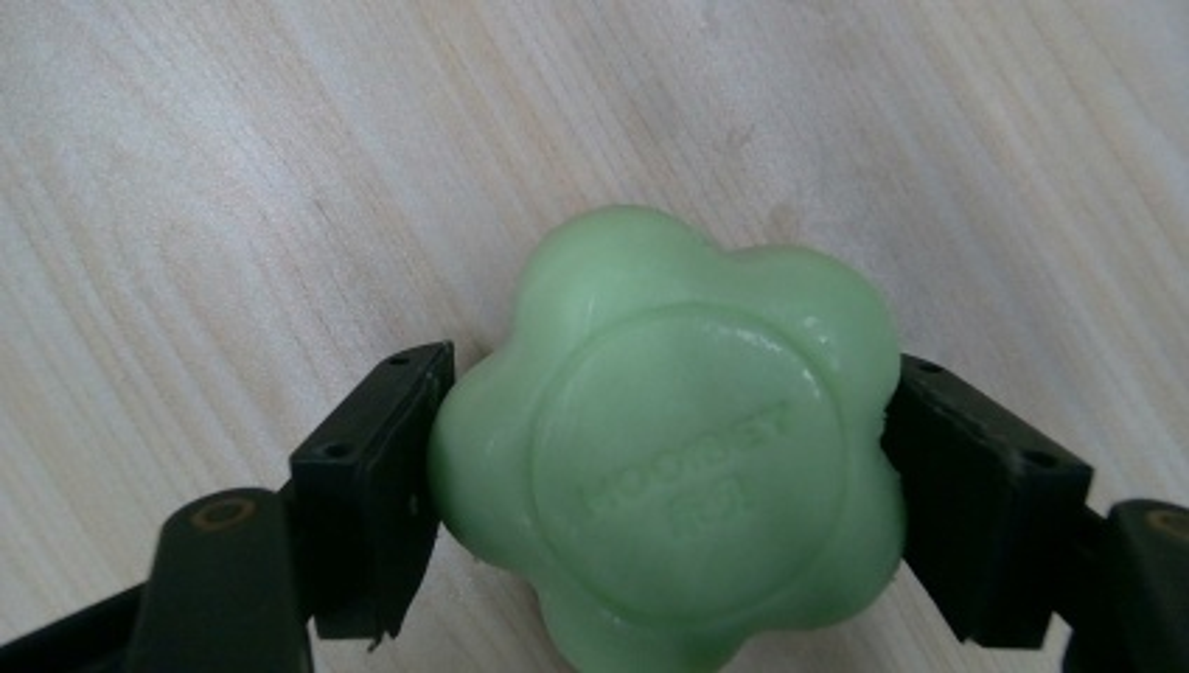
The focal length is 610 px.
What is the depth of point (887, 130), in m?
0.11
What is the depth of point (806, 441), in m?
0.06
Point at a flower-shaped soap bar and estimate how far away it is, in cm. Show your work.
Location: (663, 472)
Endpoints: (433, 438), (876, 438)
Size in pixels = 876 - 433 = 443 px
Actual size: about 5.1 cm
Depth = focal length * actual size / size in pixels = 610 * 5.1 / 443 = 7.0 cm
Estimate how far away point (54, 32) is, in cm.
10.0
